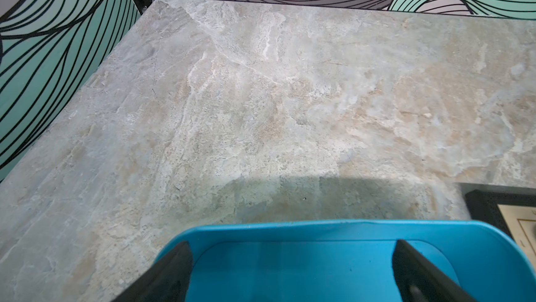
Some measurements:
Q: How far apart are the jaw tips and the blue tray at (x=317, y=264) in metres? Just the number.
A: 0.067
